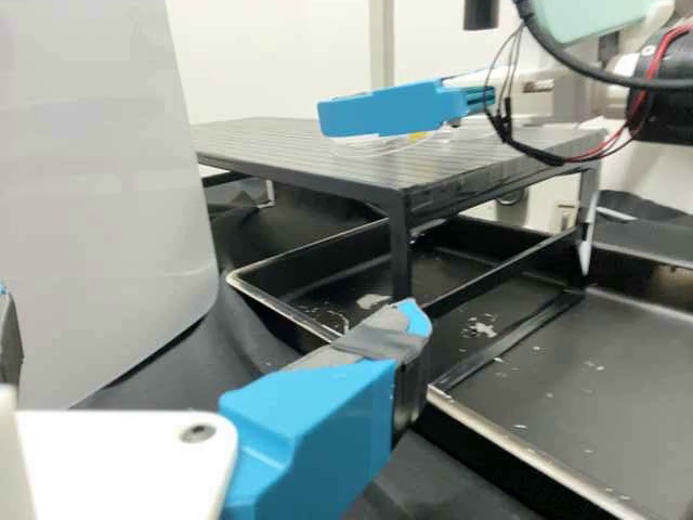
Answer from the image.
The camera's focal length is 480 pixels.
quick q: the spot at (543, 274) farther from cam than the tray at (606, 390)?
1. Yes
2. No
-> 1. Yes
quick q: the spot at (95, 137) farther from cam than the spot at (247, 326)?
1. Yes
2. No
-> 2. No
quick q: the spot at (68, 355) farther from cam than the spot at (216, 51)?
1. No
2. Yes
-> 1. No
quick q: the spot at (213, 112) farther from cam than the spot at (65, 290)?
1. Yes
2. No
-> 1. Yes
